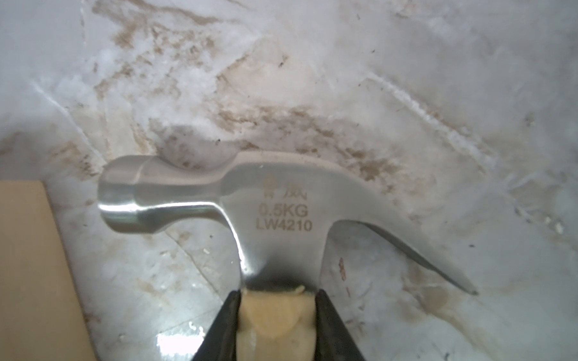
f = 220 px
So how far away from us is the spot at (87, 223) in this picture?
Its depth is about 94 millimeters.
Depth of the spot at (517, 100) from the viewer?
About 105 millimeters.
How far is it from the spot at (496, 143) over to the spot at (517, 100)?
About 21 millimeters, straight-line.
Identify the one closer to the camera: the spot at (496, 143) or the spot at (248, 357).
Should be the spot at (248, 357).
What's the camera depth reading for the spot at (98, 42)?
That's 98 millimeters.
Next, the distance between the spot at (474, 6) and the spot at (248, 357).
They're about 166 millimeters apart.
